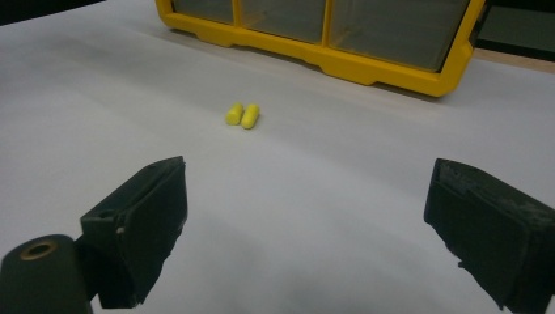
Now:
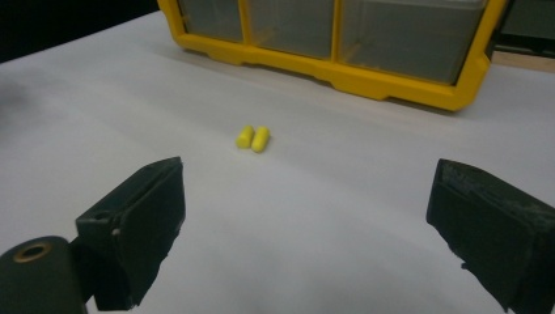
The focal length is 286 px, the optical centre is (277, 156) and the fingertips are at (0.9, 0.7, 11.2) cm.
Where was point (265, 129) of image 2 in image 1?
[255, 107]
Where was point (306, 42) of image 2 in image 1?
[297, 26]
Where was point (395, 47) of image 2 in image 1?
[385, 34]
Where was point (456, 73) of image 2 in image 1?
[441, 61]
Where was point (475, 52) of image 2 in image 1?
[460, 40]
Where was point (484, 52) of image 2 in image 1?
[469, 40]
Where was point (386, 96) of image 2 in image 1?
[374, 81]
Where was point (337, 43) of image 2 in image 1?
[327, 28]
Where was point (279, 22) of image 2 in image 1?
[269, 7]
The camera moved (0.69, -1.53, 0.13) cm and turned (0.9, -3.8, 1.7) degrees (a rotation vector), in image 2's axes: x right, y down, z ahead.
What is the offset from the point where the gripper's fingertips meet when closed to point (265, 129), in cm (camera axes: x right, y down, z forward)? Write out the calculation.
Same point in image 1: (255, 107)
Lens distortion: small
Without the rotation = (255, 107) rotated by (-0.9, 3.8, -1.7) degrees = (273, 112)
Shift in y = 112 - 129 = -17 px
Pixels from centre = 112 - 156 = -44 px
Depth = (focal length × move down - pixels from centre × move ahead) / shift = (286 × (-1.53) - (-44) × 0.13) / (-17) = (-437.58 - (-5.72)) / (-17) = -431.86 / (-17) = 25.4 cm
Right of the camera = (x - centre x) × depth / focal length = (265 - 277) × 25.4 / 286 = -1.1 cm
Down from the camera = (y - centre y) × depth / focal length = (129 - 156) × 25.4 / 286 = -2.4 cm
Offset = (right, down, depth) - fingertips = (-1.1, -2.4, 25.4) - (0.9, 0.7, 11.2) = (-2.0, -3.1, 14.2) cm
If I closed now, would that point be between the fingertips? no
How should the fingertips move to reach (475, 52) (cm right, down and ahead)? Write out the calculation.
Same point in image 1: (460, 40)
Lens distortion: small
Without the rotation = (460, 40) rotated by (-0.9, 3.8, -1.7) degrees = (483, 34)
Shift in y = 34 - 52 = -18 px
Pixels from centre = 34 - 156 = -122 px
Depth = (focal length × move down - pixels from centre × move ahead) / shift = (286 × (-1.53) - (-122) × 0.13) / (-18) = (-437.58 - (-15.86)) / (-18) = -421.72 / (-18) = 23.4 cm
Right of the camera ≈ 16.5 cm
Down from the camera ≈ -8.6 cm
Offset = (right, down, depth) - fingertips = (16.5, -8.6, 23.4) - (0.9, 0.7, 11.2) = (15.6, -9.3, 12.2) cm
If I closed now, would that point be between the fingertips? no
